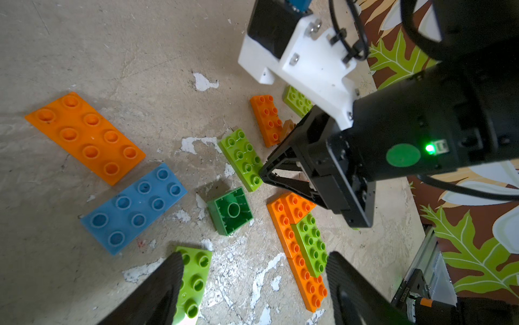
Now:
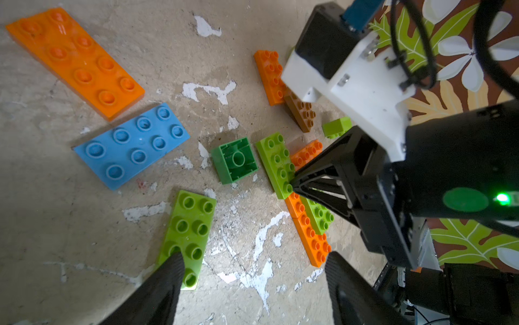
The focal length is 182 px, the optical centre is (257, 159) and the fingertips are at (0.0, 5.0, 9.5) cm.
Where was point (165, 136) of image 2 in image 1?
[163, 196]
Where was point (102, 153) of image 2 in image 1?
[105, 222]
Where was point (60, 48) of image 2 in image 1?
[71, 129]
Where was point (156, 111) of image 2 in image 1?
[155, 174]
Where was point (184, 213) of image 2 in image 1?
[181, 269]
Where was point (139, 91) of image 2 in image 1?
[140, 157]
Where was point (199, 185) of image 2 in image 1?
[196, 236]
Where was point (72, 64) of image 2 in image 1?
[81, 141]
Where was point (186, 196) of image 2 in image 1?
[183, 253]
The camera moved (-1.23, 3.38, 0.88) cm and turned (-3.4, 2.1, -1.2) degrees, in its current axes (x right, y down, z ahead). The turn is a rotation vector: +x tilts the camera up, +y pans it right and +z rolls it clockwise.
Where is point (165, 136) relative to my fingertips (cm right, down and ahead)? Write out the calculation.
Match in image 1: (163, 196)
Lens distortion: small, but non-square pixels can throw off triangulation
Estimated depth ≈ 13.9 cm
Right of the camera ≈ -7.0 cm
Down from the camera ≈ -1.6 cm
From the fingertips = (right, down, depth) - fingertips = (-7.0, -1.6, 13.9) - (0.0, 5.0, 9.5) = (-7.0, -6.6, 4.4) cm
Between the fingers? no
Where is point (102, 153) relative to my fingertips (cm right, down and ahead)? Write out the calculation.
Match in image 1: (105, 222)
Lens distortion: small, but non-square pixels can throw off triangulation
Estimated depth ≈ 11.2 cm
Right of the camera = (x - centre x) × depth / focal length = (102 - 257) × 11.2 / 182 = -9.5 cm
Down from the camera = (y - centre y) × depth / focal length = (153 - 159) × 11.2 / 182 = -0.4 cm
From the fingertips = (right, down, depth) - fingertips = (-9.5, -0.4, 11.2) - (0.0, 5.0, 9.5) = (-9.5, -5.4, 1.7) cm
Between the fingers? no
